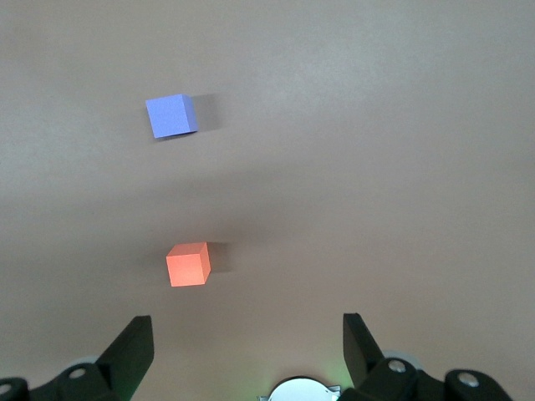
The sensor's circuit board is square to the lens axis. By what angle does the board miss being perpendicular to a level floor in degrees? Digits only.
76

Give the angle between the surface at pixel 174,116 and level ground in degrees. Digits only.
1

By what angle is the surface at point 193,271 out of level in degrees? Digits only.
1

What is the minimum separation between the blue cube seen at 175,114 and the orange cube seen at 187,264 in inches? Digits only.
8.0

